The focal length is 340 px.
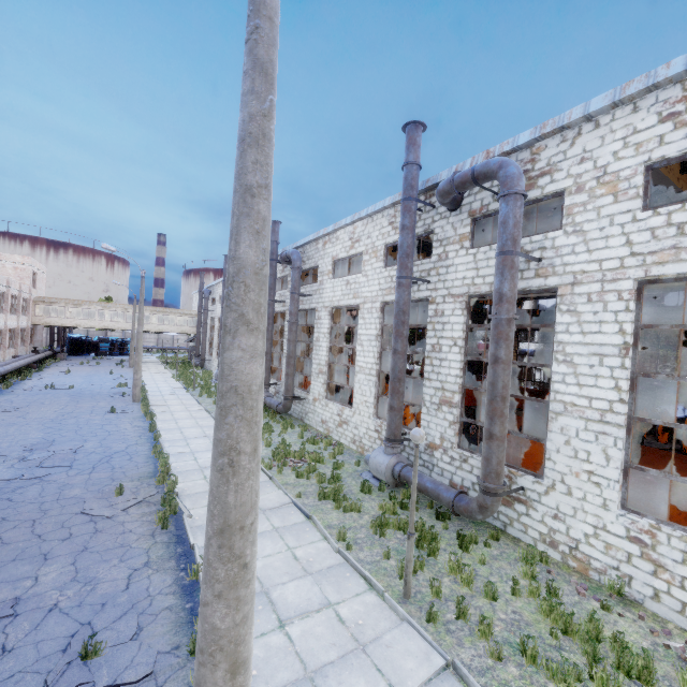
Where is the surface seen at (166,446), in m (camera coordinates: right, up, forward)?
(-7.77, -4.51, 15.11)

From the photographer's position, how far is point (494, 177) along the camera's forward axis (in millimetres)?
9430

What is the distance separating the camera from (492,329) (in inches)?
359

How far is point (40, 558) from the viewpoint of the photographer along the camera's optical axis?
7.48 metres

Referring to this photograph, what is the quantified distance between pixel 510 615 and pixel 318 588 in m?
3.82

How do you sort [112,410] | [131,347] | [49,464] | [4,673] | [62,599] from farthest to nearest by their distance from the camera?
[131,347] → [112,410] → [49,464] → [62,599] → [4,673]

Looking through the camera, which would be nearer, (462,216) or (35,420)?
(462,216)

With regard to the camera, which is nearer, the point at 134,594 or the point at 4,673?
the point at 4,673

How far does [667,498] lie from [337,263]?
16.4 meters

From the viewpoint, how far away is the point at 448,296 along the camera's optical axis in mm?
11992

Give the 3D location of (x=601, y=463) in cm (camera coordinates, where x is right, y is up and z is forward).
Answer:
(598, -277, 796)

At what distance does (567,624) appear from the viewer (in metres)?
6.58

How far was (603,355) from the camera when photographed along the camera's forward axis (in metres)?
8.02

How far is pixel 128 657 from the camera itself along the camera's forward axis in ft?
17.5

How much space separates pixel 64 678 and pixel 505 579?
8.22m

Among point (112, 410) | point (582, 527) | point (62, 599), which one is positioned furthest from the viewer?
point (112, 410)

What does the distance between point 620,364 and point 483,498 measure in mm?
4629

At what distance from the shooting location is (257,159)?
278 centimetres

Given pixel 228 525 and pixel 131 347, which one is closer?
pixel 228 525

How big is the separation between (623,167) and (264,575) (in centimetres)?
1216

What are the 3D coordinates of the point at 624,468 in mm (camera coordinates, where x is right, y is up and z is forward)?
(6311, -2812, 7723)

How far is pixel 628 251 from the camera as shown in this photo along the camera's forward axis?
7.72 meters

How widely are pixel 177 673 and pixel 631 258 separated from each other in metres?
11.6
